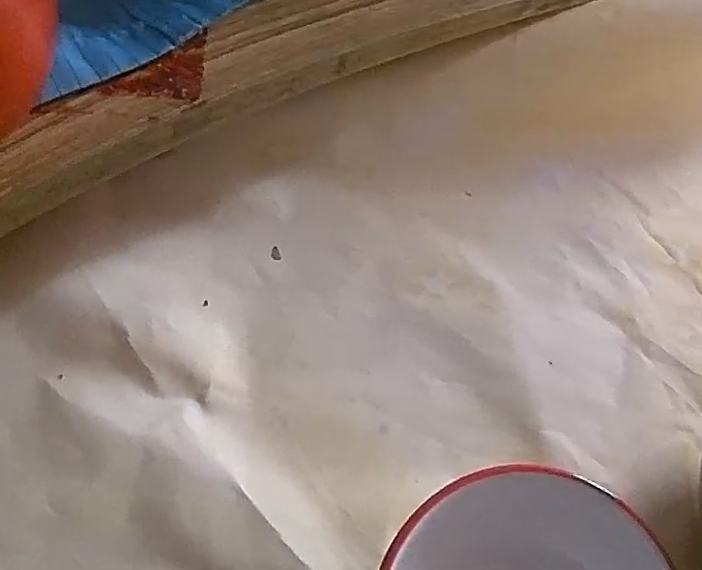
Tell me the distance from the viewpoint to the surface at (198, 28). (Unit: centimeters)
18.4 centimeters.
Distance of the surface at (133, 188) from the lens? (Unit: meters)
0.221 meters.
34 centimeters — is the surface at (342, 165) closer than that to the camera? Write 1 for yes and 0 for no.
1
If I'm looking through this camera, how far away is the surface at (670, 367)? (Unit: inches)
9.7 inches.
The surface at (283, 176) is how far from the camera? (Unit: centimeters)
24.5 centimeters.
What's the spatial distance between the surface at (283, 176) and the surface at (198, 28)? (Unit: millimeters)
72 millimeters.
